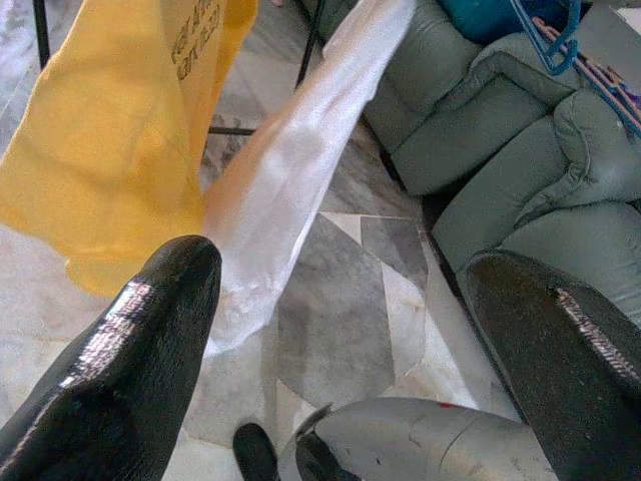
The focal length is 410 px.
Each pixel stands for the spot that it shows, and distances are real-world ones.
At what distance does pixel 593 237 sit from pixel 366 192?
0.60 meters

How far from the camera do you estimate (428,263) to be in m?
1.24

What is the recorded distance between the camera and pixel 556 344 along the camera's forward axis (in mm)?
71

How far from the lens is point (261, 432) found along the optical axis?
0.75 meters

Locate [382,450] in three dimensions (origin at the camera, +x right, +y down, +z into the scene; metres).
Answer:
(0.048, 0.176, 0.344)

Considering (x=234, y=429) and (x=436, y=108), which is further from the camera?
(x=436, y=108)

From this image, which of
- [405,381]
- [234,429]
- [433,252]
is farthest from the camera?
[433,252]

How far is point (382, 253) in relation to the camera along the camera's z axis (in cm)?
116.1

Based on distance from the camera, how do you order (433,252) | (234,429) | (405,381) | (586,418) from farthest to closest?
(433,252)
(405,381)
(234,429)
(586,418)

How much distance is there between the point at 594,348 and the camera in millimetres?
64

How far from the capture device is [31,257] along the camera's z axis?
72.3cm

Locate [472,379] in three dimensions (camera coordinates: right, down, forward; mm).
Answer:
(398, 372, 1106)

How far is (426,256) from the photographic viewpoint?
4.108 ft

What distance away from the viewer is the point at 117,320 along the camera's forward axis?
6.3 cm

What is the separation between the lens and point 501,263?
0.09 m

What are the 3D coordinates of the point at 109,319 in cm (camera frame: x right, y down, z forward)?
(-3.4, 1.2, 6.4)

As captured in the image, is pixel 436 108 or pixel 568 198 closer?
pixel 568 198

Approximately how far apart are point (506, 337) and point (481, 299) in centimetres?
1.2

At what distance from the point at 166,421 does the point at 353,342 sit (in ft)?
3.02

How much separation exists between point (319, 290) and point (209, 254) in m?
0.90

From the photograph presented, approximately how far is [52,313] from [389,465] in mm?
638

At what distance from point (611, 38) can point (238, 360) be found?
3.610 ft
